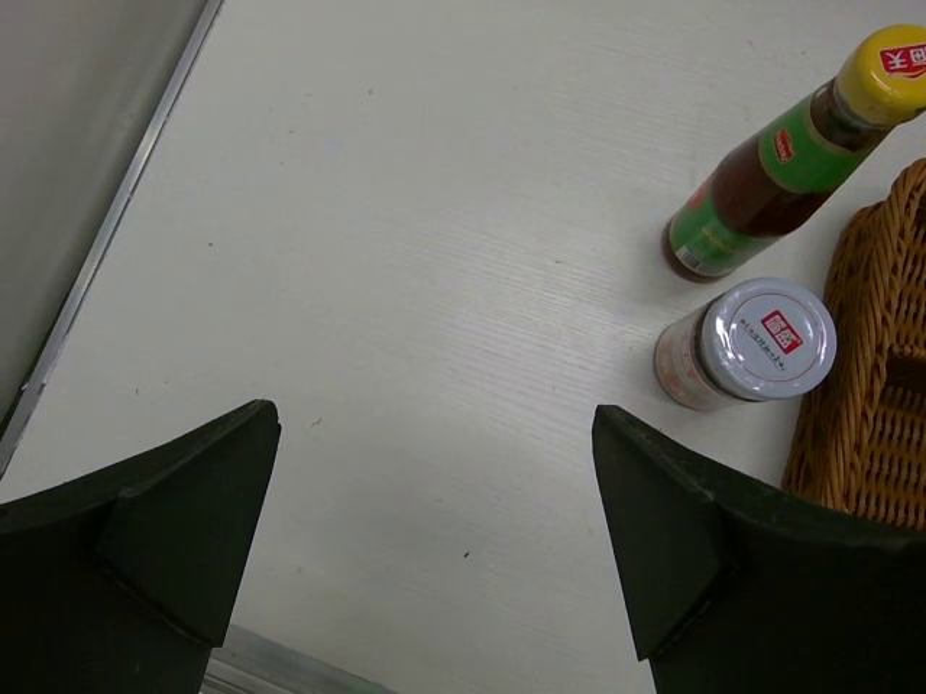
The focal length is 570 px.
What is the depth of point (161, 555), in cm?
9.4
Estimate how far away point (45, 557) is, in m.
0.068
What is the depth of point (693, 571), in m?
0.086
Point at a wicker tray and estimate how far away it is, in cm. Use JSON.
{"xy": [857, 461], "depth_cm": 29.8}
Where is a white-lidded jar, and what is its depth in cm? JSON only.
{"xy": [760, 343], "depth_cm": 27.6}
